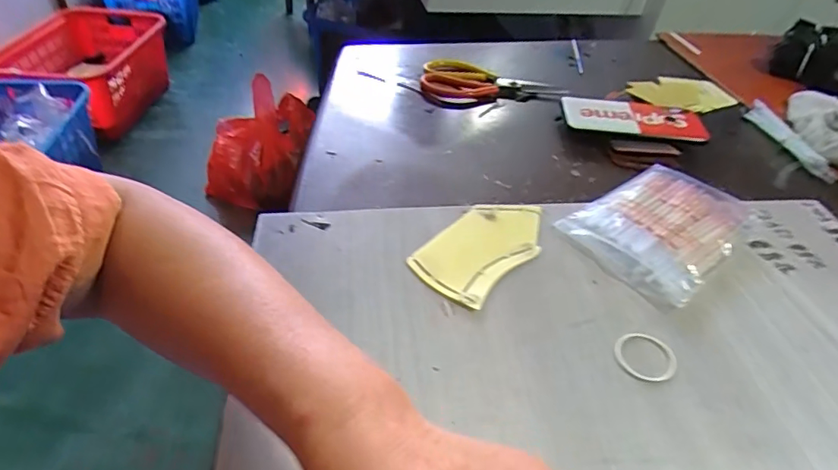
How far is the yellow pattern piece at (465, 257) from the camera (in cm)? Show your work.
Opposite edges: (442, 295), (538, 205)
Real span: about 11.2 cm
Span in pixels = sqrt((538 - 442)^2 + (295 - 205)^2) = 132 px
Focal length: about 510 px
Depth = focal length * real span / span in pixels = 510 * 11.2 / 132 = 43.3 cm
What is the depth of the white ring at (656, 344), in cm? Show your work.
Opposite edges: (614, 357), (676, 358)
Real span: about 4.5 cm
Span in pixels = sqrt((676 - 614)^2 + (358 - 357)^2) = 62 px
Depth = focal length * real span / span in pixels = 510 * 4.5 / 62 = 37.0 cm
